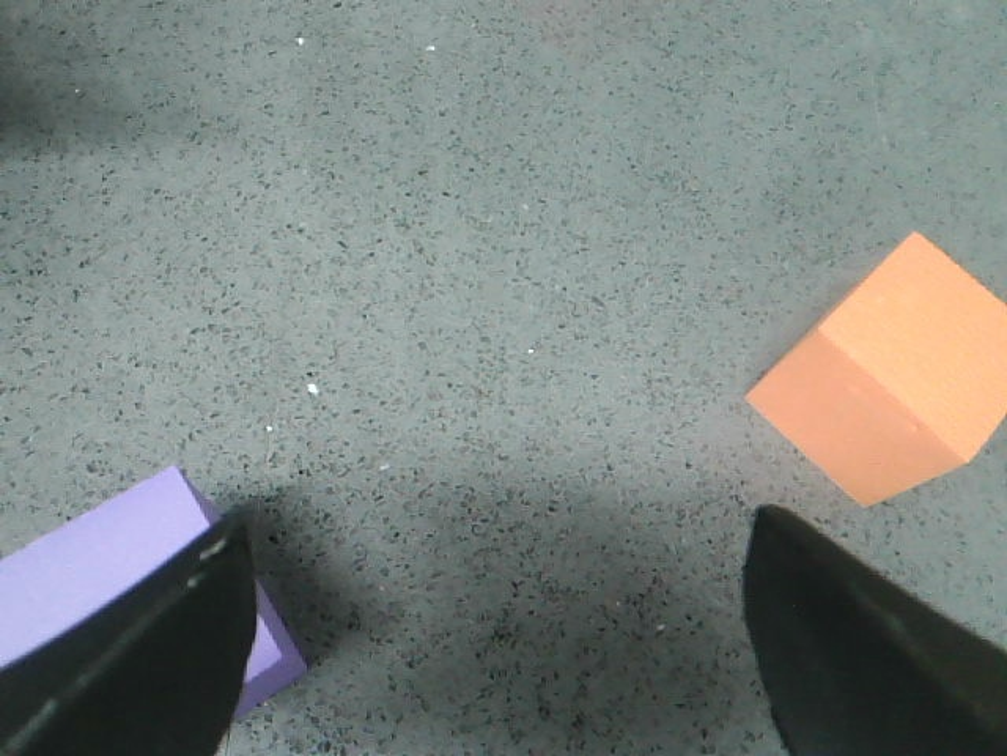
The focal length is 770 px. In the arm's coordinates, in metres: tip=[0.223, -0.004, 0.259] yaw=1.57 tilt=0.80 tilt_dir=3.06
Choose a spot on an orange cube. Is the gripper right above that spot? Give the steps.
Orange cube: pixel (889, 394)
Spot straight below the gripper: (477, 656)
Gap right in the picture ≈ 0.128 m
Gap up in the picture ≈ 0.073 m
Picture right, in the arm's axes = (cos(yaw), sin(yaw)) = (cos(1.57), sin(1.57)) = (0.001, 1.000)
Picture up, in the arm's axes = (-sin(yaw), cos(yaw)) = (-1.000, 0.001)
Move = gap right * picture right + gap up * picture up = 0.128 * (0.001, 1.000) + 0.073 * (-1.000, 0.001) = (-0.073, 0.128) m
New position = tip + move = (0.223, -0.004) + (-0.073, 0.128) = (0.150, 0.124) m
Distance to move = sqrt((-0.073)^2 + 0.128^2) = 0.147 m
Lined up (within 0.02 m)? 0.147 >= 0.02, so no
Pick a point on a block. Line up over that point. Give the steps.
Block: pixel (68, 574)
Spot straight below the gripper: (477, 656)
Gap right in the picture ≈ -0.104 m
Gap up in the picture ≈ 0.015 m
Picture right, in the arm's axes = (cos(yaw), sin(yaw)) = (cos(1.57), sin(1.57)) = (0.001, 1.000)
Picture up, in the arm's axes = (-sin(yaw), cos(yaw)) = (-1.000, 0.001)
Move = gap right * picture right + gap up * picture up = -0.104 * (0.001, 1.000) + 0.015 * (-1.000, 0.001) = (-0.015, -0.104) m
New position = tip + move = (0.223, -0.004) + (-0.015, -0.104) = (0.208, -0.108) m
Distance to move = sqrt((-0.015)^2 + (-0.104)^2) = 0.105 m
Lined up to begin with (within 0.02 m)? 0.105 >= 0.02, so no
